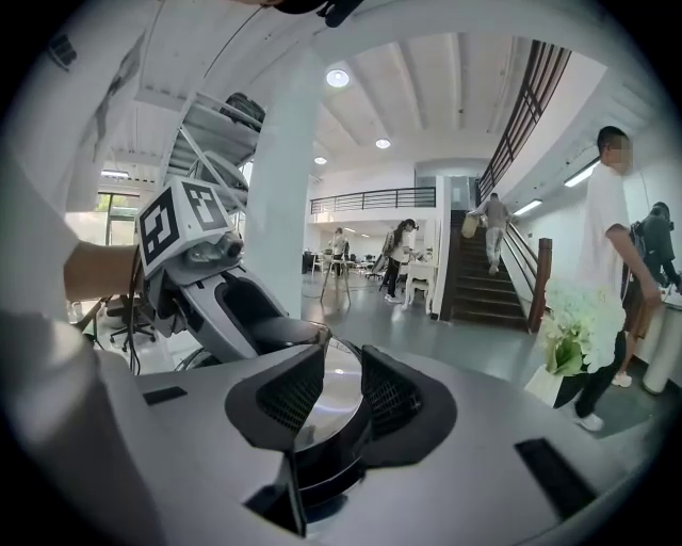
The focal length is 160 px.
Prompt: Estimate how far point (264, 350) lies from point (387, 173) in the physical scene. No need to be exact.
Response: 757cm

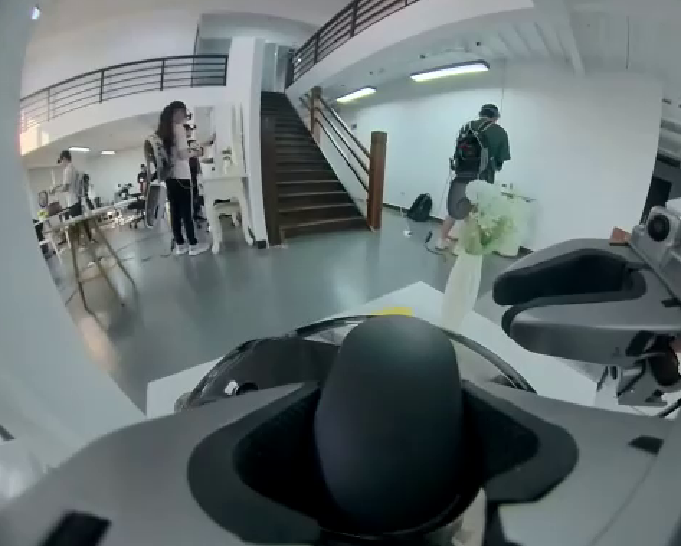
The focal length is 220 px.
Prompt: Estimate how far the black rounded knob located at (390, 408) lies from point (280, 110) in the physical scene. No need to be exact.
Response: 574cm

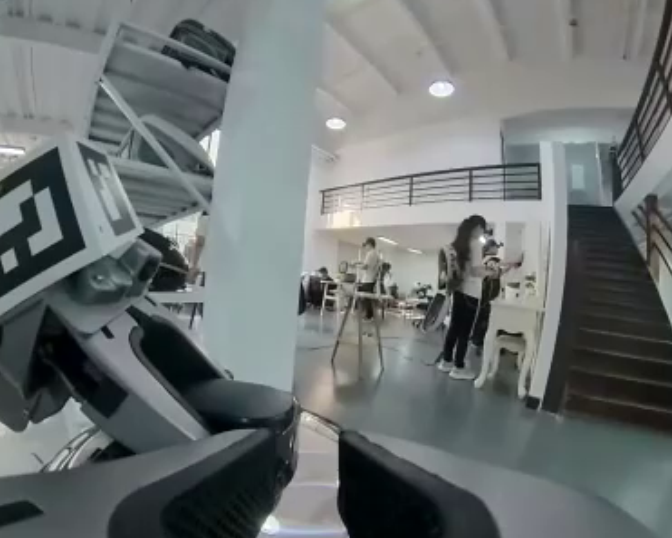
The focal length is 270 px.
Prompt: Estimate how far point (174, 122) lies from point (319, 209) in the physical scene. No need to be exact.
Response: 697cm

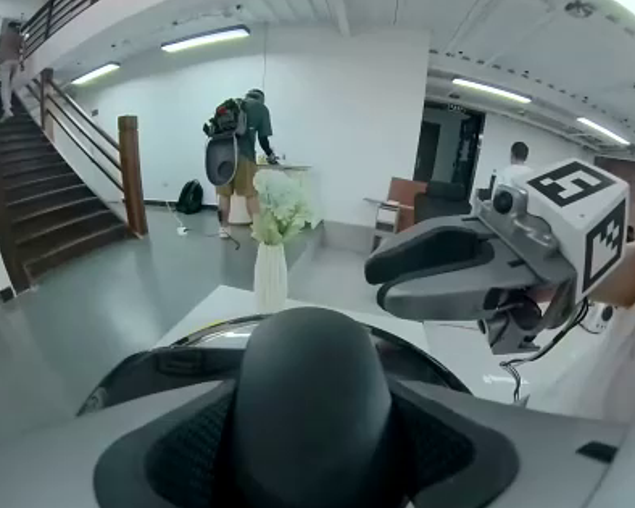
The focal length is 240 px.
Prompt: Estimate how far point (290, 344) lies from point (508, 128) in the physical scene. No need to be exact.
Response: 638cm

